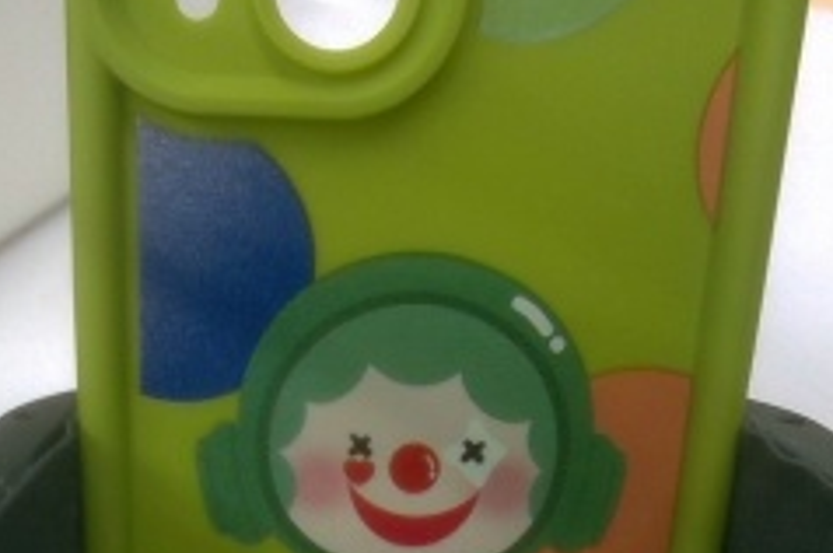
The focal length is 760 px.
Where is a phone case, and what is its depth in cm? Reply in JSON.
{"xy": [425, 201], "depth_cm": 7.1}
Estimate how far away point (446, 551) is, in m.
0.080
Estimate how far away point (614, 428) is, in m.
0.076
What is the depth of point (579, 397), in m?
0.075
